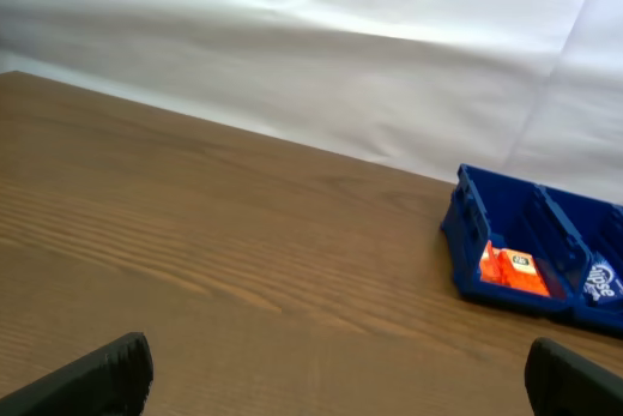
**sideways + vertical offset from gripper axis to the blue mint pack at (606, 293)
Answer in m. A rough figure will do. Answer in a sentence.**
You'd move 0.25 metres to the right and 0.16 metres down.

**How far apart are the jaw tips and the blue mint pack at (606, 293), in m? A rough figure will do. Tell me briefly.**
About 0.39 metres straight-line.

